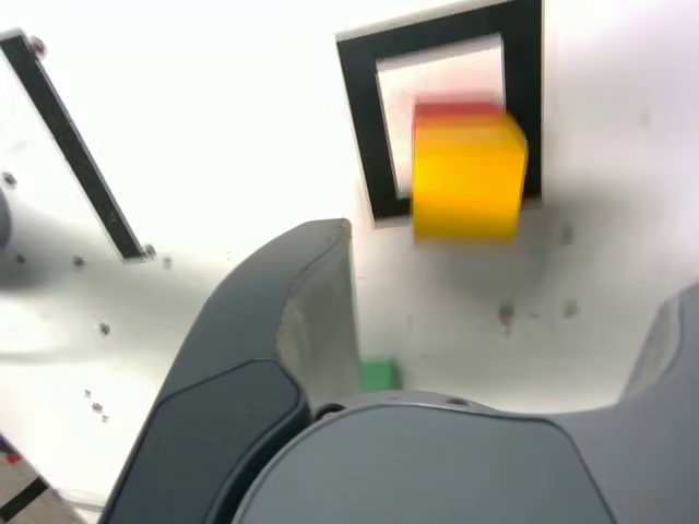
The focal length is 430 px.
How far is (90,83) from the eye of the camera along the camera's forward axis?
0.24 m

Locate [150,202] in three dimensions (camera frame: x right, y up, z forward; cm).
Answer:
(-13.0, 4.0, 28.2)

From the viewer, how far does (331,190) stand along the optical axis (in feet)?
0.85

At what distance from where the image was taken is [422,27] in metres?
0.20

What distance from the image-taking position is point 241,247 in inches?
11.43

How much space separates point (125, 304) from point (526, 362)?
31.0 centimetres

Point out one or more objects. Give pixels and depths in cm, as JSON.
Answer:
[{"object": "green cube", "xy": [378, 374], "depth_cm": 31.8}, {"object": "yellow cube", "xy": [468, 176], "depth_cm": 16.7}, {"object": "red cube", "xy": [457, 108], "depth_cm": 21.4}]

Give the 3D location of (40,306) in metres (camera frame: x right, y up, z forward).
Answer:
(-0.255, -0.036, 0.353)

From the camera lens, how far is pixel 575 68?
0.20 m

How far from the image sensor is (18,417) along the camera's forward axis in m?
0.45

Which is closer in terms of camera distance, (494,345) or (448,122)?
(448,122)

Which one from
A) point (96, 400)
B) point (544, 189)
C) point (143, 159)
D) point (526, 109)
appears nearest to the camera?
point (526, 109)

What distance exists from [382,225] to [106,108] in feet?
0.59

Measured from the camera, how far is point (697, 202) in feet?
0.75

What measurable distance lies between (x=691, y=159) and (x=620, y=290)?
8.5cm

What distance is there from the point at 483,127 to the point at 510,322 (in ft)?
0.50

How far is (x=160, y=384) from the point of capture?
0.39 metres

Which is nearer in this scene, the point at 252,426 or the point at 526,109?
the point at 252,426
